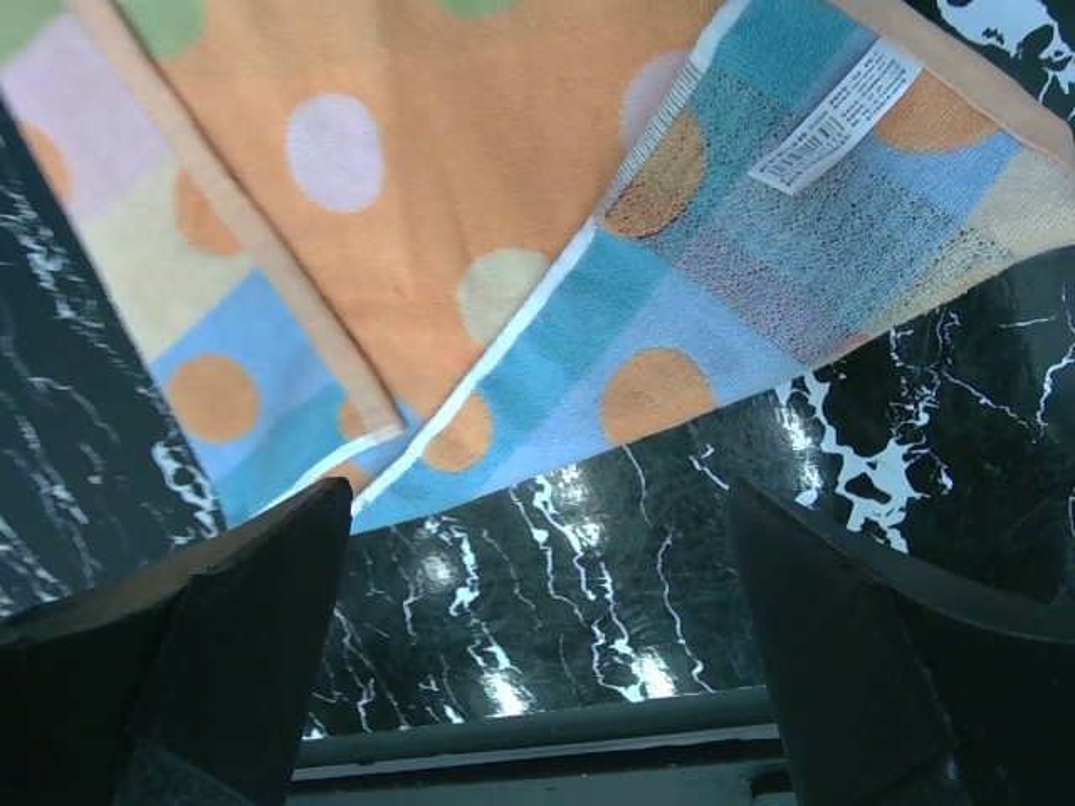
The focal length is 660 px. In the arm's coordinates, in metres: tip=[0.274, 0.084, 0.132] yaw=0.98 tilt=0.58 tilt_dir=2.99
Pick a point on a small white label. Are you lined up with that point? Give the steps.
Small white label: at (835, 115)
Going straight down, the gripper lands at: (619, 363)
Offset right in the picture ≈ 0.064 m
Offset up in the picture ≈ 0.084 m
Picture right, in the arm's axes = (cos(yaw), sin(yaw)) = (cos(0.98), sin(0.98)) = (0.557, 0.830)
Picture up, in the arm's axes = (-sin(yaw), cos(yaw)) = (-0.830, 0.557)
Move = offset right · picture right + offset up · picture up = 0.064 · (0.557, 0.830) + 0.084 · (-0.830, 0.557) = (-0.034, 0.100) m
Goal = tip + move = (0.274, 0.084) + (-0.034, 0.100) = (0.240, 0.184) m
Distance to move = √((-0.034)² + 0.100²) = 0.106 m
Lined up (within 0.02 m)? 0.106 ≥ 0.02, so no
